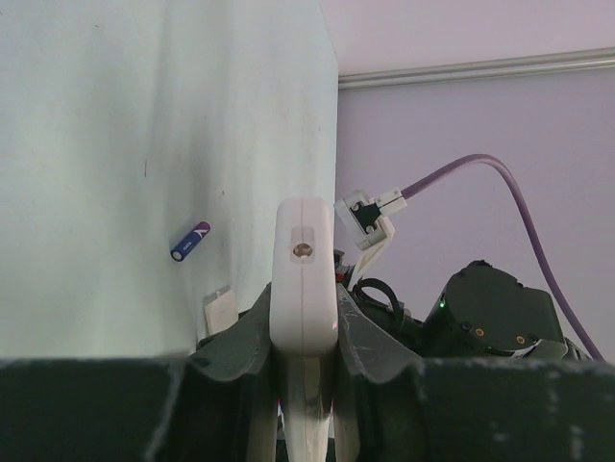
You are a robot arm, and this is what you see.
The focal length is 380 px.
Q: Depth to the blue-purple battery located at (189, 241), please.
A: 26.7 cm.
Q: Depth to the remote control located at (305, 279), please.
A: 10.1 cm.
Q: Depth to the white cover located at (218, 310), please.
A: 32.2 cm.
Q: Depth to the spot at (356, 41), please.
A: 81.4 cm.
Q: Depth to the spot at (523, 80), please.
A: 84.8 cm.
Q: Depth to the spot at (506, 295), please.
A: 21.3 cm.
